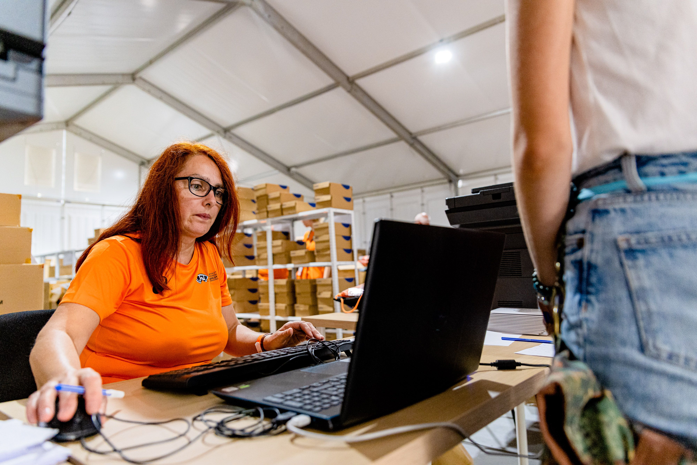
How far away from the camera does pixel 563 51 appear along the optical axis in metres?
0.50

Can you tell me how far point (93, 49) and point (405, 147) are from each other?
5.15 meters

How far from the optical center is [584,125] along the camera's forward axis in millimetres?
511

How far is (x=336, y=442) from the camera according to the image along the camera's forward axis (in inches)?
19.6

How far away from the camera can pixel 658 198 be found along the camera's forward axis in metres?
0.43

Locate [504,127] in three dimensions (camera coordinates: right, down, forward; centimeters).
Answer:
(253, -170, 661)

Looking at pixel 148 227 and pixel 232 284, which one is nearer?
pixel 148 227

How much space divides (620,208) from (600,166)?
77 millimetres

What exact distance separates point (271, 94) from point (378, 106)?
5.88ft

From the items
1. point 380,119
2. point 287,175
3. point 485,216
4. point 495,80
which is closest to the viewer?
point 485,216

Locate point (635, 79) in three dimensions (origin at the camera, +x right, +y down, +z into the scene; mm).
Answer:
(333, -177, 473)

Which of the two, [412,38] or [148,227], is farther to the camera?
[412,38]

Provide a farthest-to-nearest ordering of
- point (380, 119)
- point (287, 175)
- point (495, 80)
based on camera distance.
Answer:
point (287, 175) > point (380, 119) > point (495, 80)

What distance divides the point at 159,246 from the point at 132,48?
20.7 feet

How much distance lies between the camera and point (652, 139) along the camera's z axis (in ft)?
1.50

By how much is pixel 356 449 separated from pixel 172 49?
23.0ft

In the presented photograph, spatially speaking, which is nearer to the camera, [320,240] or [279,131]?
[320,240]

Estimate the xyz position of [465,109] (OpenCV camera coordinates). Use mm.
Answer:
(1846, -1930, 6418)

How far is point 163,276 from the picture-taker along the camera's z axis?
1.14 m

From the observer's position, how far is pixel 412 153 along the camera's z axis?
7750mm

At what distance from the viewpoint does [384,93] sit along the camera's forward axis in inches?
251

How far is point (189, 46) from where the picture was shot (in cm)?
604

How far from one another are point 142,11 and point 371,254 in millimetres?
6108
